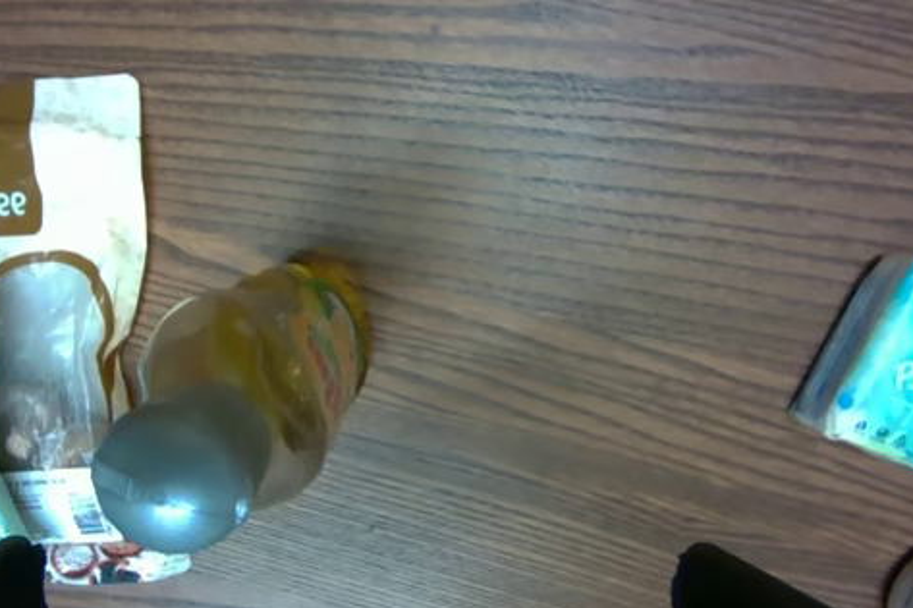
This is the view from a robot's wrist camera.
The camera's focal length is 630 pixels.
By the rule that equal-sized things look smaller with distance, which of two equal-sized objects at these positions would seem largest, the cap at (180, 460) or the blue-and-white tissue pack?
the cap

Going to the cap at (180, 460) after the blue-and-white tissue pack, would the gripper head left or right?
left

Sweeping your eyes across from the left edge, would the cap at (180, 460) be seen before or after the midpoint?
before

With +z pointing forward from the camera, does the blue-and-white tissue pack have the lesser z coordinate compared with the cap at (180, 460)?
no

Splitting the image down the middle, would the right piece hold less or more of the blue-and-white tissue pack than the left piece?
more

